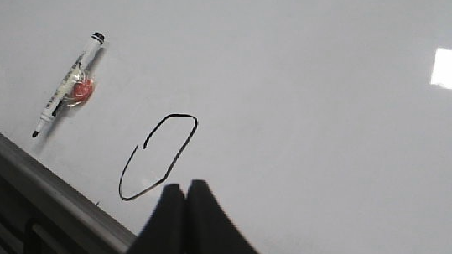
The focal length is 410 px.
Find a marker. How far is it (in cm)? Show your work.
Location: (95, 44)
Opposite edges: (33, 137), (101, 34)
Span in the image = √((101 - 33)² + (137 - 34)²) = 123 px
Physical span ≈ 13.7 cm
Depth = focal length × physical span / span in the image = 410 × 13.7 / 123 = 45.7 cm
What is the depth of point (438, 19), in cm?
32.2
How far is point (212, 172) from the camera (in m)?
0.353
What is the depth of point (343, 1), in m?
0.368
